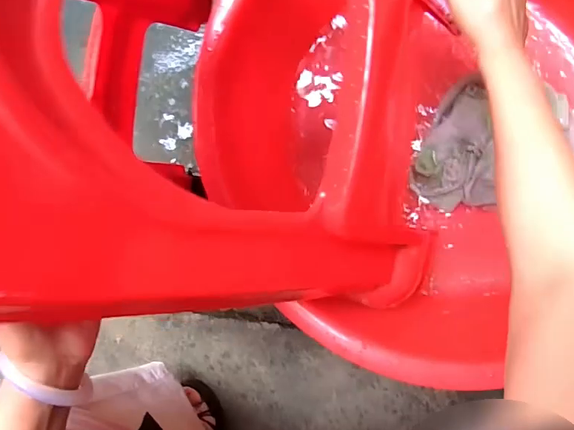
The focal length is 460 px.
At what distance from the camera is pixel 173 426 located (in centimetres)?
55.0

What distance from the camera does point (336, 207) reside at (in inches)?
13.16

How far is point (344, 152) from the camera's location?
0.328 meters

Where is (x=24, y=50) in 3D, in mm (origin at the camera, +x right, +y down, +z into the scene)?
(-107, -71, 157)

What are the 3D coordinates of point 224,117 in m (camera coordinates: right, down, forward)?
(-0.072, -0.115, 0.522)

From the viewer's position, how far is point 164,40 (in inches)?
30.01

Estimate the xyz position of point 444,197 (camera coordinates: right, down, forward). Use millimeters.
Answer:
(212, -25, 585)

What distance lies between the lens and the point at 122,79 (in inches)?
22.44

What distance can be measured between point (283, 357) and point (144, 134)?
43.9 centimetres

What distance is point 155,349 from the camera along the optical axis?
2.353ft

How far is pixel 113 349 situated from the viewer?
2.414 feet

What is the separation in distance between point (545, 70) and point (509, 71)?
324mm

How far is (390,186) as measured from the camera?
375 mm

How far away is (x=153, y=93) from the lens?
74.8 centimetres
